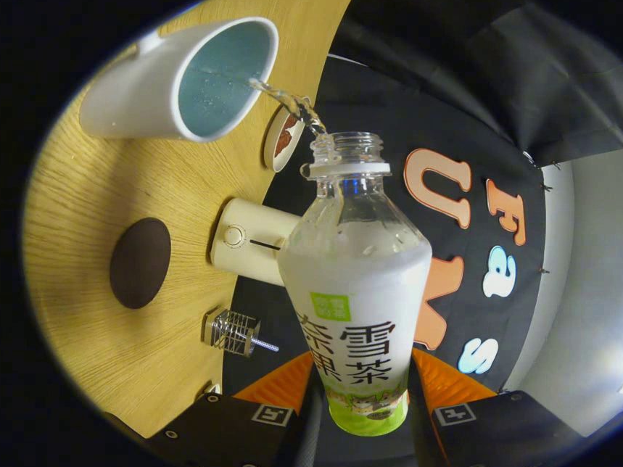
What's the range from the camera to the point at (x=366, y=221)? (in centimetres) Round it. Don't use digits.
eight centimetres
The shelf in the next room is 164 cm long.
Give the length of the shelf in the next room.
The shelf in the next room is 164 cm long.
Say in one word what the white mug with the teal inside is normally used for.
Drinking
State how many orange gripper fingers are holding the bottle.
Two fingers
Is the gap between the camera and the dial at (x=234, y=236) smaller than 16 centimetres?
nope
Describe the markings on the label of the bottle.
The label has large dark Chinese characters and a small green square logo on a white background.
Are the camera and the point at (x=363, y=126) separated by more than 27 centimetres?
yep
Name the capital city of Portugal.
The capital city of Portugal is Lisbon.
